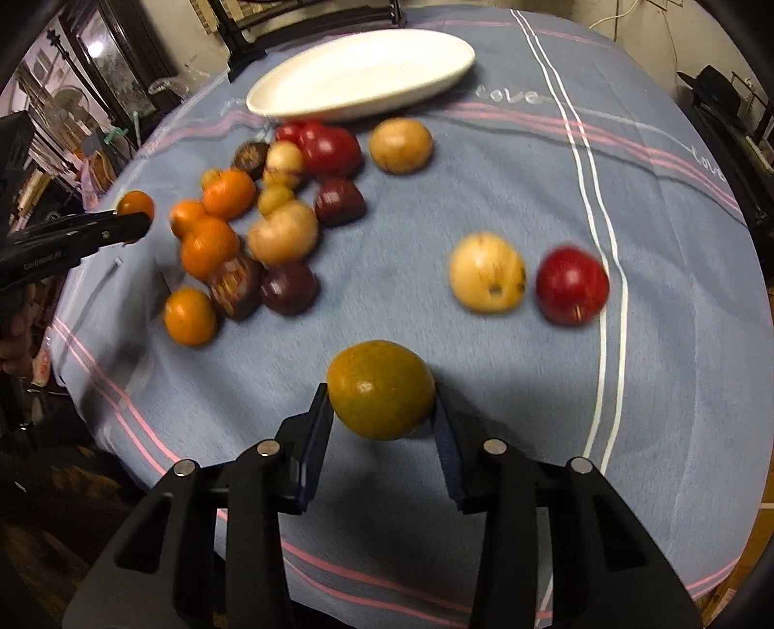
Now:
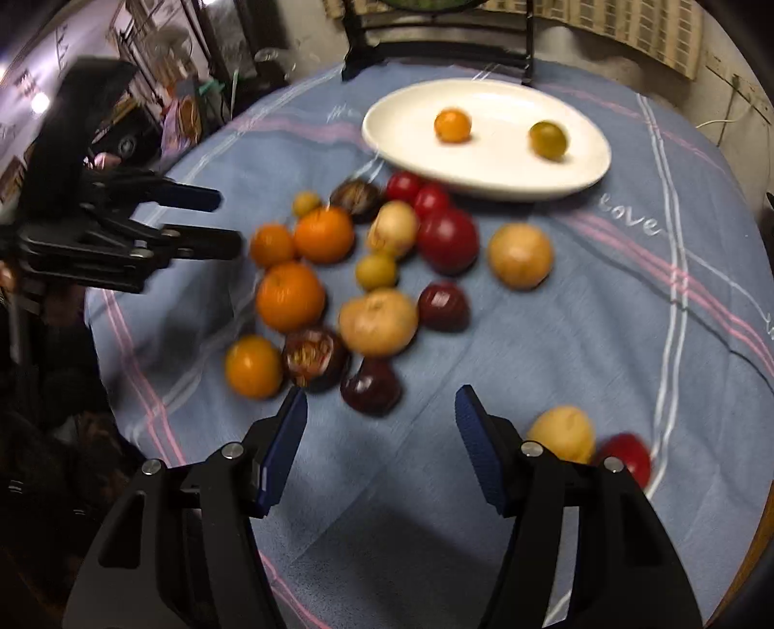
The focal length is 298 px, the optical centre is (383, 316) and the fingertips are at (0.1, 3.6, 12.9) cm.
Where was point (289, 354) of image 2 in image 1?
[214, 291]
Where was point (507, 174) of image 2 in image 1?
[376, 89]
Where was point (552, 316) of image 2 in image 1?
[446, 182]
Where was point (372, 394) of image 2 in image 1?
[289, 290]
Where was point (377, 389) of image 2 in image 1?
[292, 284]
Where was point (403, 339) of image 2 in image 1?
[305, 237]
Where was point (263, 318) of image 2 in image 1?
[189, 272]
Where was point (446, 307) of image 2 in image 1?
[338, 200]
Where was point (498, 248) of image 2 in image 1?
[374, 145]
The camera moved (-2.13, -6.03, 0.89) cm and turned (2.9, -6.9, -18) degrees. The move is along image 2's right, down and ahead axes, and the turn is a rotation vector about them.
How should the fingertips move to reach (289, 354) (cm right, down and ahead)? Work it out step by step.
In image 1: (214, 291)
Lens distortion: too large to triangulate
Estimated depth ≈ 17.2 cm
Right of the camera ≈ -5.7 cm
Down from the camera ≈ 2.3 cm
From the fingertips = (right, down, depth) - fingertips = (-5.7, 2.3, 17.2) - (0.1, 3.6, 12.9) = (-5.8, -1.3, 4.3) cm
Between the fingers? no
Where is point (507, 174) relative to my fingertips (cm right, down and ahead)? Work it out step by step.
In image 1: (376, 89)
Lens distortion: too large to triangulate
Estimated depth ≈ 22.8 cm
Right of the camera ≈ 11.1 cm
Down from the camera ≈ -12.6 cm
From the fingertips = (right, down, depth) - fingertips = (11.1, -12.6, 22.8) - (0.1, 3.6, 12.9) = (11.0, -16.2, 9.9) cm
Between the fingers? no
